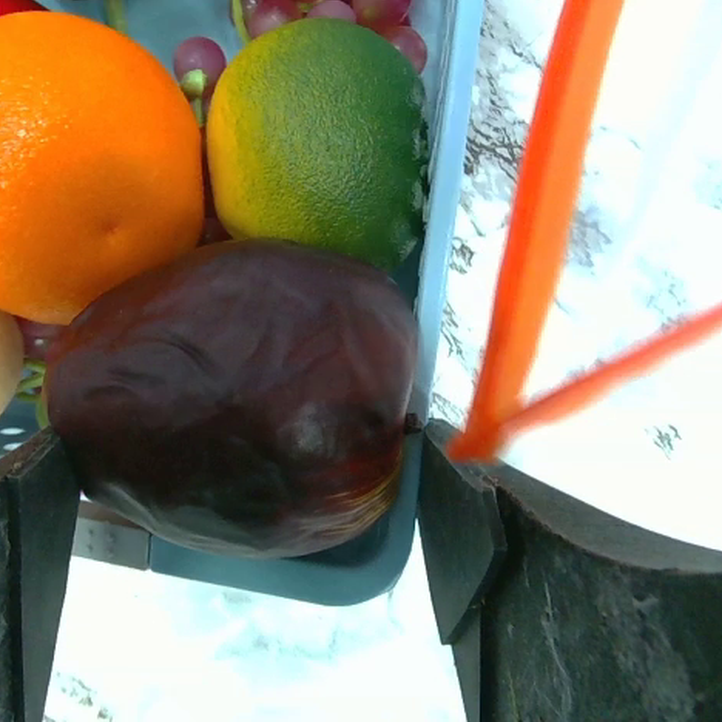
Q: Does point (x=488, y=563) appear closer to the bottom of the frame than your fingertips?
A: yes
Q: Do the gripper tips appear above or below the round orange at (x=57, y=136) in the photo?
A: below
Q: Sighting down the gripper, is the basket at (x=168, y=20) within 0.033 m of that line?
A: no
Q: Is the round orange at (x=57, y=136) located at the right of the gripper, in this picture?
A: no
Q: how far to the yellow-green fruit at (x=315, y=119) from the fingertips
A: approx. 0.081 m
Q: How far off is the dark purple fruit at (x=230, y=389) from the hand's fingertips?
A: approx. 0.034 m
